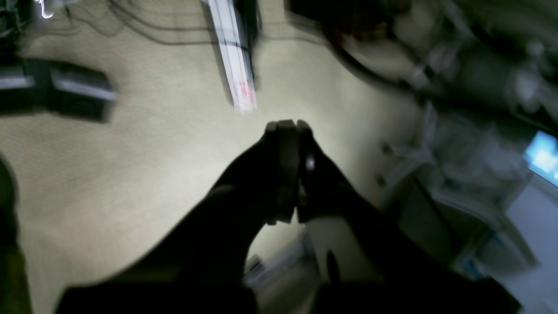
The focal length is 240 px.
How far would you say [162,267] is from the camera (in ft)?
0.172

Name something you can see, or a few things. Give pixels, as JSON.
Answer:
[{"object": "white bar", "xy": [236, 65]}]
